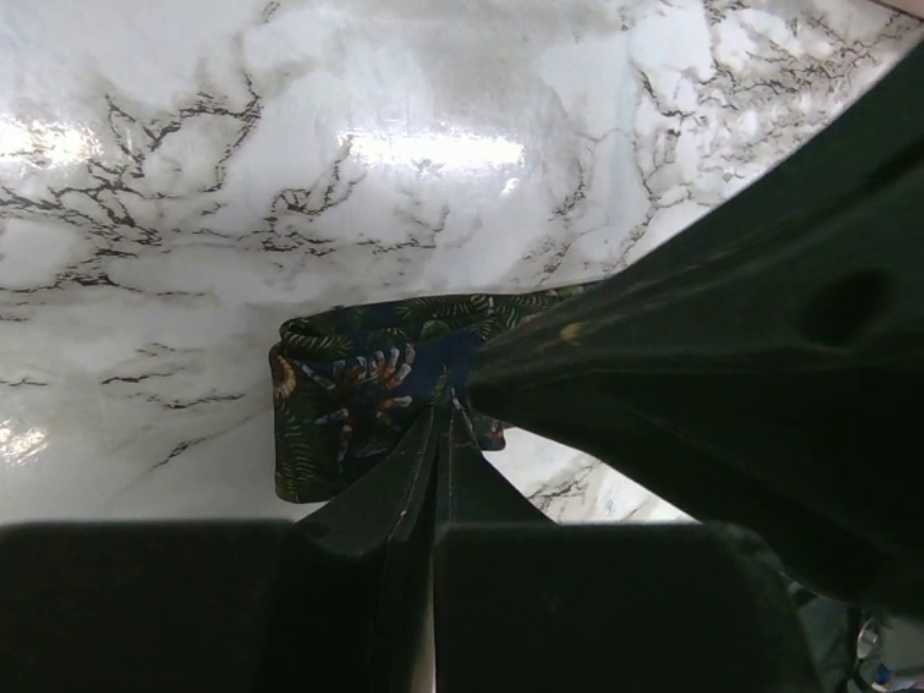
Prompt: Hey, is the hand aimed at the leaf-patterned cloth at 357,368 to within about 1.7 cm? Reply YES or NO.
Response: NO

